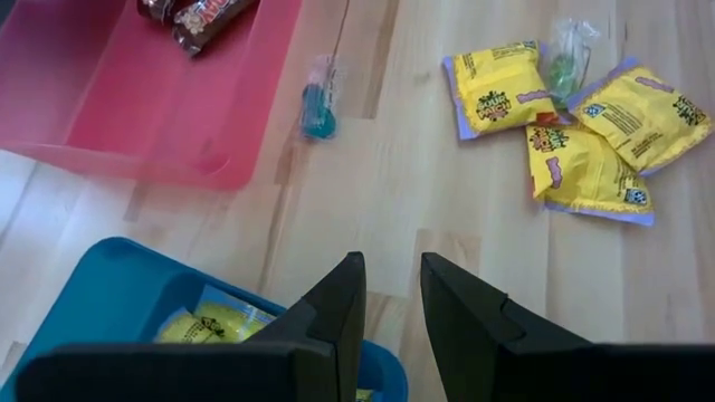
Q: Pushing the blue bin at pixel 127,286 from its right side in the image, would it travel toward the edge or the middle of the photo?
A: the edge
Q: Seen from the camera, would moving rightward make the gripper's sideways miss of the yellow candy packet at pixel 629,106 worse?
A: no
